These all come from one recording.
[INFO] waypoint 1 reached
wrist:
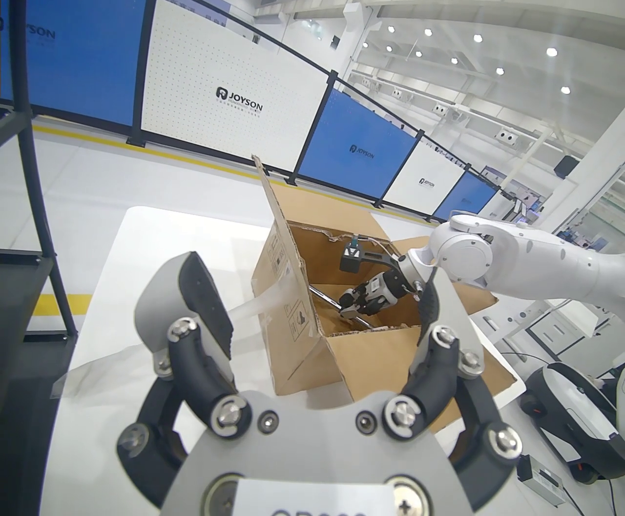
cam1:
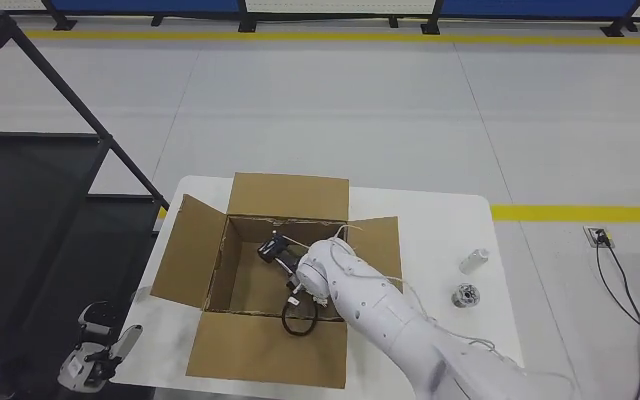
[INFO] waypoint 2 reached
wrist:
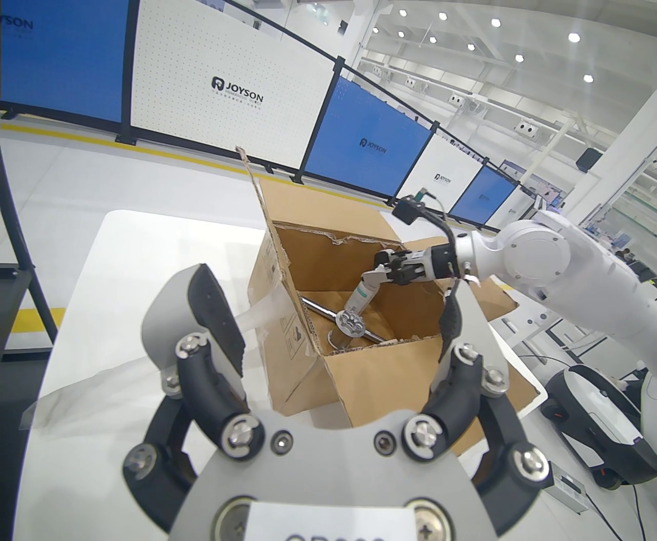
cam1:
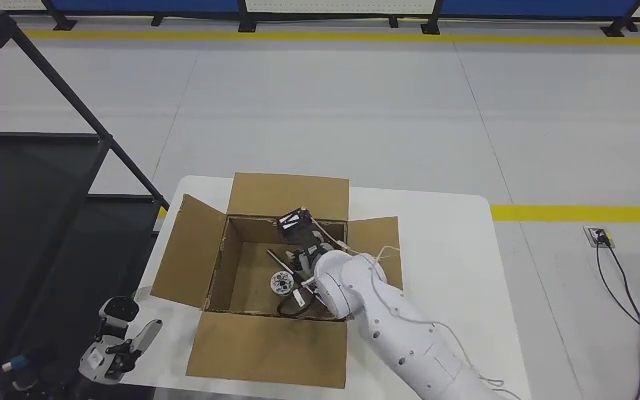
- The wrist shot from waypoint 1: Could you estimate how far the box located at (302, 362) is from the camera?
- Approximately 0.9 ft.
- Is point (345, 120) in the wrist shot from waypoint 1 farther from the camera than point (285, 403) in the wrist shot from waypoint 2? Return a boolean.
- True
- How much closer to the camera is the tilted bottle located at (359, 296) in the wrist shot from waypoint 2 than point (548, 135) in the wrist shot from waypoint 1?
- 13.3 ft.
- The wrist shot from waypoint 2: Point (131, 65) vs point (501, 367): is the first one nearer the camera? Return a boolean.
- False
